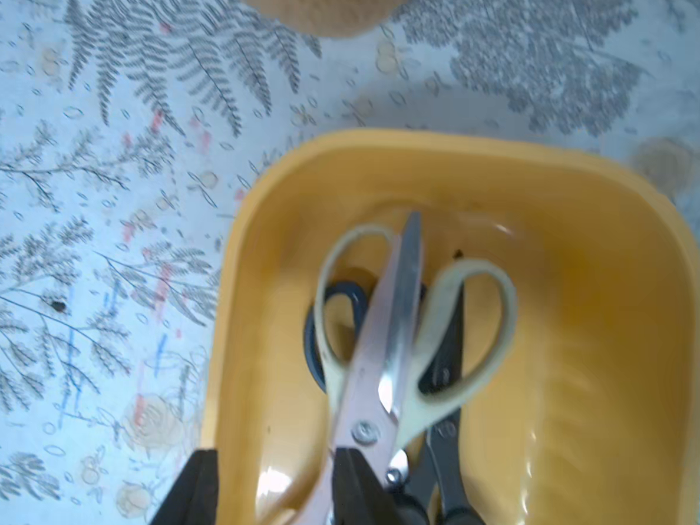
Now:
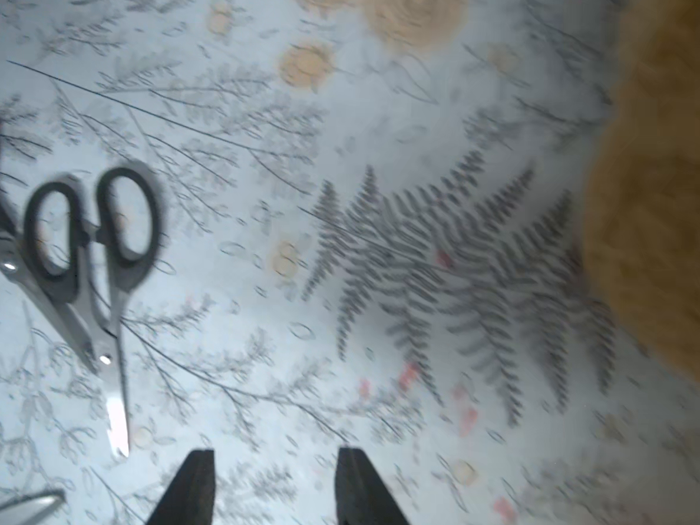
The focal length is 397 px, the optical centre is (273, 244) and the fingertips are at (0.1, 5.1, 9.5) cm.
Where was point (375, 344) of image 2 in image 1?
[128, 106]
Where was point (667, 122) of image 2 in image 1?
out of view
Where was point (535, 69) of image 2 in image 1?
out of view
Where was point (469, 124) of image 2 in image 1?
out of view
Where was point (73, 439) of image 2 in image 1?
out of view
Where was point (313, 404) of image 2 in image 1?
[92, 164]
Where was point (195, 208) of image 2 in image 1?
out of view
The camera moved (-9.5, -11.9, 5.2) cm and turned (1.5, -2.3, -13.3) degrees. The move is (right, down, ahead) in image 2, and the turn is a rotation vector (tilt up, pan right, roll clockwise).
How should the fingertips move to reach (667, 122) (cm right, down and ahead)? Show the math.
In image 1: out of view, so can't triangulate
Estimated depth ≈ 10.0 cm
Right of the camera ≈ 9.9 cm
Down from the camera ≈ -2.9 cm
Offset = (right, down, depth) - fingertips = (9.9, -2.9, 10.0) - (0.1, 5.1, 9.5) = (9.8, -8.0, 0.5) cm
Between the fingers? no
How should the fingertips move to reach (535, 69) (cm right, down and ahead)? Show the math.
In image 1: out of view, so can't triangulate
Estimated depth ≈ 16.8 cm
Right of the camera ≈ 11.1 cm
Down from the camera ≈ -6.9 cm
Offset = (right, down, depth) - fingertips = (11.1, -6.9, 16.8) - (0.1, 5.1, 9.5) = (11.0, -12.0, 7.3) cm
Between the fingers? no
